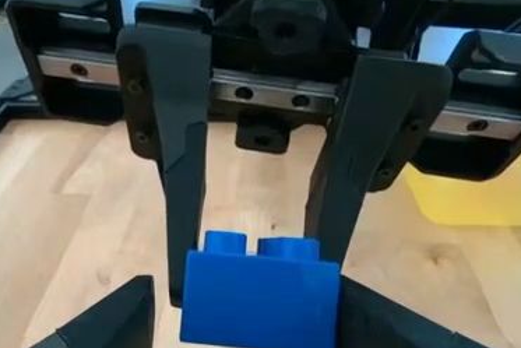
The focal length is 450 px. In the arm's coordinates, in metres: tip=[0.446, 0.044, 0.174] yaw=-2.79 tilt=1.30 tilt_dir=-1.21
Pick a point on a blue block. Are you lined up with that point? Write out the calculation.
Blue block: pixel (261, 296)
Where the gripper would land if lowered vertically: (236, 302)
Offset right in the image ≈ 0.005 m
Offset up in the image ≈ -0.008 m
Image right, in the arm's axes = (cos(yaw), sin(yaw)) = (cos(-2.79), sin(-2.79)) = (-0.939, -0.344)
Image up, in the arm's axes = (-sin(yaw), cos(yaw)) = (0.344, -0.939)
Move = offset right × image right + offset up × image up = 0.005 × (-0.939, -0.344) + (-0.008) × (0.344, -0.939) = (-0.007, 0.006) m
Target = tip + move = (0.446, 0.044) + (-0.007, 0.006) = (0.439, 0.050) m
Length of the move = √((-0.007)² + 0.006²) = 0.009 m
Lined up (within 0.02 m)? 0.009 < 0.02, so yes
